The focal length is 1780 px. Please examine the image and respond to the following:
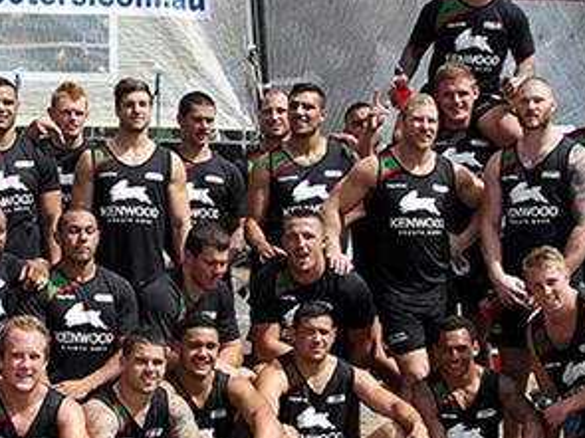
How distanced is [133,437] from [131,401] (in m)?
0.16

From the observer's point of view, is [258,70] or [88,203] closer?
[88,203]

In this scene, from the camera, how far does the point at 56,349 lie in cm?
839

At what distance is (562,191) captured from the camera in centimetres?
918

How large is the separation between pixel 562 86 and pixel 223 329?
19.6ft

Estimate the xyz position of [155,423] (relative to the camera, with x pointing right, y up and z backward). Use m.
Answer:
(-0.61, -0.91, -7.96)

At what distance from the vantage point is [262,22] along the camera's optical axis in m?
12.9

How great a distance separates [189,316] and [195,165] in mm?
1156

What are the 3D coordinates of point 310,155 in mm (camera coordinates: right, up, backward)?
(94, 338, -9518)

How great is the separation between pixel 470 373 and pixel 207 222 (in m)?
1.52

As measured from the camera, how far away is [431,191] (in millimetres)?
9210

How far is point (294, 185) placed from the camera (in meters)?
9.45

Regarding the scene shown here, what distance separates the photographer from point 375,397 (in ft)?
27.9

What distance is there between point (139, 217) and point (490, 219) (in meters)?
1.83

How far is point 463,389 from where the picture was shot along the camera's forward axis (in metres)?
8.90

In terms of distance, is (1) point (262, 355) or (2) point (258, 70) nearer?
(1) point (262, 355)

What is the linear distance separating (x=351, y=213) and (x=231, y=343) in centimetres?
98

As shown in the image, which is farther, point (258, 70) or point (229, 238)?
point (258, 70)

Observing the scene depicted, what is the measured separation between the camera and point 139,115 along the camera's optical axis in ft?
29.7

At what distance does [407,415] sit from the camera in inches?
334

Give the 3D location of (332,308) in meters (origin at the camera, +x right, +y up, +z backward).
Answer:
(0.19, -0.44, -8.79)
